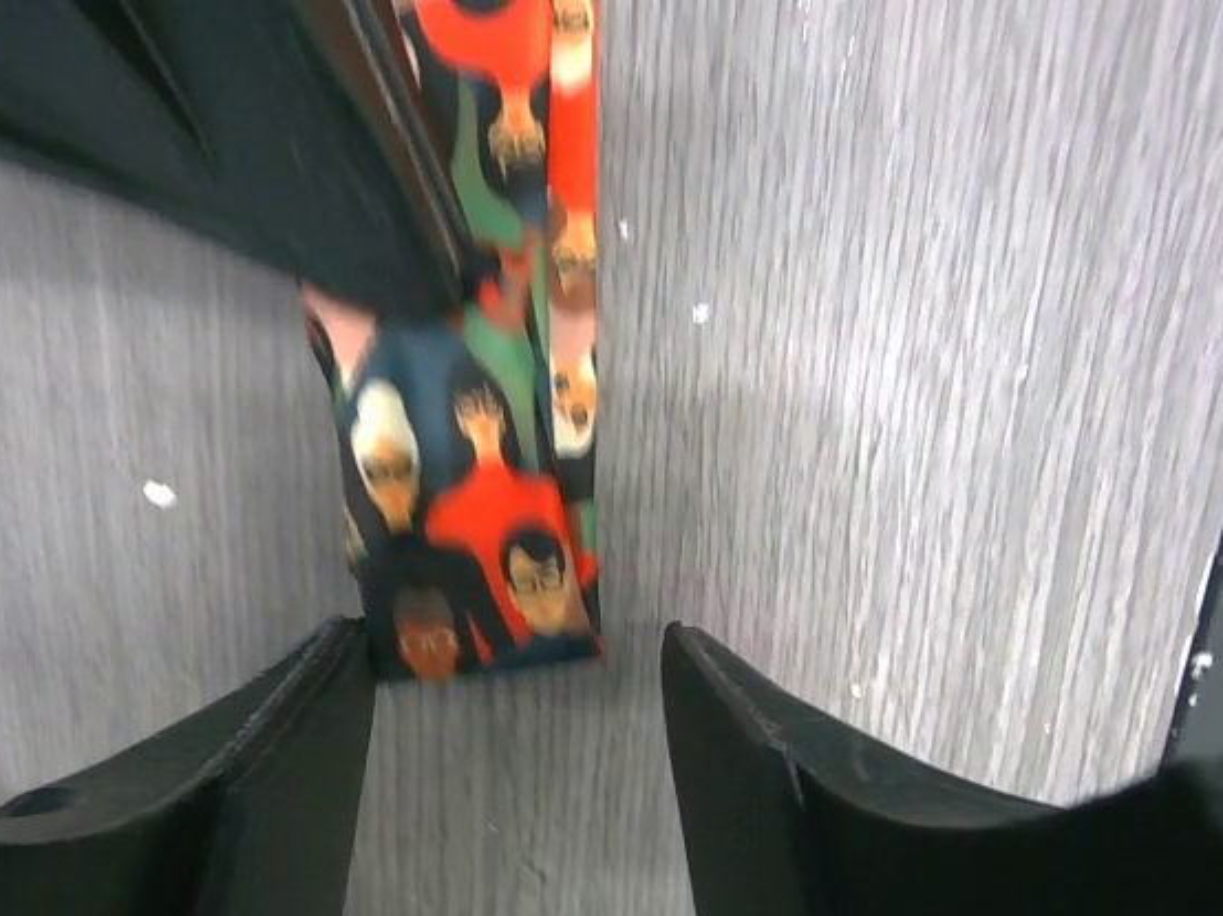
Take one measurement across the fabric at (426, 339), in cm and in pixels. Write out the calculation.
Physical span ≈ 4.3 cm
Opposite edges: (312, 340), (595, 338)
Span in the image = √((595 − 312)² + (340 − 338)²) = 283 px
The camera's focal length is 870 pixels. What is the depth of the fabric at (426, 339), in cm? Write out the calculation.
Depth = focal length × physical span / span in the image = 870 × 4.3 / 283 = 13.2 cm
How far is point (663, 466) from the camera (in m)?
0.153
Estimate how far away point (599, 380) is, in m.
0.150
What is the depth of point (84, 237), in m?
0.150
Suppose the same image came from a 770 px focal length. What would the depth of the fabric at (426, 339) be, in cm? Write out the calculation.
Depth = focal length × physical span / span in the image = 770 × 4.3 / 283 = 11.7 cm
